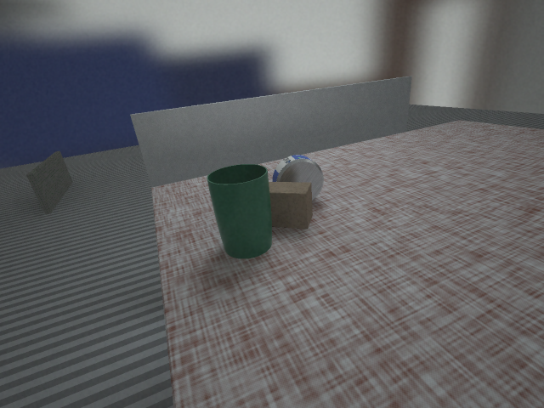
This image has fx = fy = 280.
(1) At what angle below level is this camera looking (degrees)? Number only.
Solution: 25
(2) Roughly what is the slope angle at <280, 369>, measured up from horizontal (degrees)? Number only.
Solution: 0
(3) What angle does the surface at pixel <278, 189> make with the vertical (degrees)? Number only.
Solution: 88
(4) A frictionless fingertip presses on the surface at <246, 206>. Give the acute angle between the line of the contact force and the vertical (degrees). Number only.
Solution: 89
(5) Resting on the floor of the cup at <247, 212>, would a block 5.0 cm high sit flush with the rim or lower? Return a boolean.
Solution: True
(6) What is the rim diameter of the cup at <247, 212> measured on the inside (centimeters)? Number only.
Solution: 7.3
